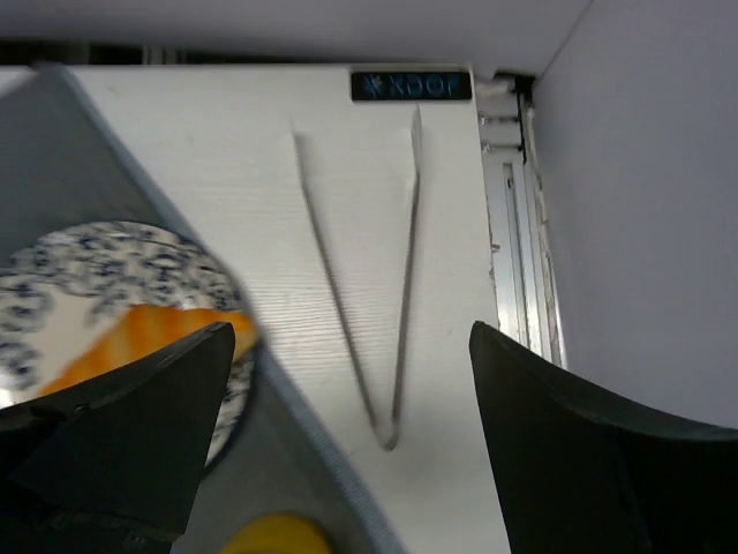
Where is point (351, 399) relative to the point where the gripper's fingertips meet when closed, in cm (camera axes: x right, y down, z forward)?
(-0.8, 7.4, 20.5)

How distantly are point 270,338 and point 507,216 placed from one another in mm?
233

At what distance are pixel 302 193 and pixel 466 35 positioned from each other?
0.191 m

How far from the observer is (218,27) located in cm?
37.7

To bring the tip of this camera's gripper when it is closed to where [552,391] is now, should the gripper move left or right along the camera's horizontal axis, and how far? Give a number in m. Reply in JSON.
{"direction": "right", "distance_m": 0.043}

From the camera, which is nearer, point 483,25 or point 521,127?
point 483,25

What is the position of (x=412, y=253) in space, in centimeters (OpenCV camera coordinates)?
(3.6, -2.5, 37.7)

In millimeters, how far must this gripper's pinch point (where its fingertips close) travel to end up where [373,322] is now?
217

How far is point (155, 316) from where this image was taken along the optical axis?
30.1 cm

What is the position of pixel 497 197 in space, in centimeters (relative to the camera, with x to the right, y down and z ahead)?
(11.6, -7.7, 40.6)

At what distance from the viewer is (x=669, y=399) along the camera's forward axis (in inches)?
10.43

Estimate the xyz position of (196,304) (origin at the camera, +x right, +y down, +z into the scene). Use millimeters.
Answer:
(-134, 16, 350)

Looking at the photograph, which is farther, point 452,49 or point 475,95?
point 475,95

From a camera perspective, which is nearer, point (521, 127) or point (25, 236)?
point (25, 236)

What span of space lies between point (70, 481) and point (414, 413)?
30.4cm

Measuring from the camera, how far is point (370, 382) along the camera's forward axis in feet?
1.172

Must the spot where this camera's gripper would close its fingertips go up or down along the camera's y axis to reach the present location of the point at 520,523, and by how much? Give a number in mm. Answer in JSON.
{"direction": "down", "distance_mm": 38}

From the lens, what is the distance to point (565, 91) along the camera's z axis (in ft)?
1.201

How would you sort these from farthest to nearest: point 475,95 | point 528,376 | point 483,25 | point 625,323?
point 475,95 → point 483,25 → point 625,323 → point 528,376

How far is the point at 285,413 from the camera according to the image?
34.7 centimetres

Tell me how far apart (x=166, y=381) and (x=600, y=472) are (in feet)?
0.292

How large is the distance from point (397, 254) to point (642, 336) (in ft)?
0.609

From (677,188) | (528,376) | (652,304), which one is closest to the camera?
(528,376)

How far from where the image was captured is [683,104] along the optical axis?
0.242 metres

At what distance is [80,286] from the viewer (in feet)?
1.160

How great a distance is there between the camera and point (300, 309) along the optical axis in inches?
14.35

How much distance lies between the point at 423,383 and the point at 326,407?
0.079 m
